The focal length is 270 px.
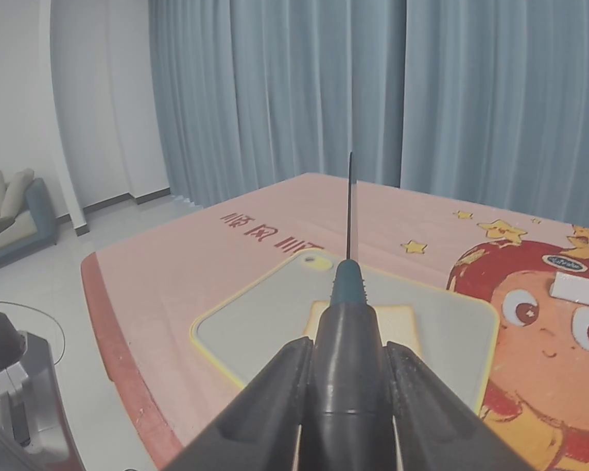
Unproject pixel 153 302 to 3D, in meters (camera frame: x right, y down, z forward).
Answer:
(-0.170, 0.081, 0.310)

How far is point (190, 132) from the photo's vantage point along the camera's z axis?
7.556 ft

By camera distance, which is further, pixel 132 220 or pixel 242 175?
pixel 132 220

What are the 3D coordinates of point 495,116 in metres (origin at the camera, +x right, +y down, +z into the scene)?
(0.701, -0.421, 0.719)

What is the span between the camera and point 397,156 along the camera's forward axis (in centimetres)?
101.5

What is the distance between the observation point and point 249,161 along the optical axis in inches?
71.16

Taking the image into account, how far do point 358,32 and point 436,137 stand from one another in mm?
556

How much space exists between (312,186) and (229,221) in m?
0.232

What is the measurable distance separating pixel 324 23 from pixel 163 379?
53.36 inches

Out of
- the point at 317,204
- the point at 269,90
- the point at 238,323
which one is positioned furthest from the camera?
the point at 269,90

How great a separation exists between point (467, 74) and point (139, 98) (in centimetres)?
328.9

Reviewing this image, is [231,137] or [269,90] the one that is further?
[231,137]

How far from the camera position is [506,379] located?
0.157 meters

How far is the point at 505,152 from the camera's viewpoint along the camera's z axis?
71.7 centimetres

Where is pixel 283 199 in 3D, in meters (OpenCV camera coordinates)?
(-0.024, -0.077, 0.578)

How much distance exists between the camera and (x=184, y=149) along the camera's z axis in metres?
2.536

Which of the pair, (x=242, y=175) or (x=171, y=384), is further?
(x=242, y=175)

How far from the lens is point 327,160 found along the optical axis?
4.328ft

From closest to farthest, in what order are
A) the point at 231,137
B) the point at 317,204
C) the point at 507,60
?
the point at 317,204
the point at 507,60
the point at 231,137

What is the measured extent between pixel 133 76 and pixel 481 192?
11.480 feet

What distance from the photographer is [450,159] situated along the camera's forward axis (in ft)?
2.814

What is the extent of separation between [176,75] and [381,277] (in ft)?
8.849

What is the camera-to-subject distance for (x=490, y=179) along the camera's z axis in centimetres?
81.0
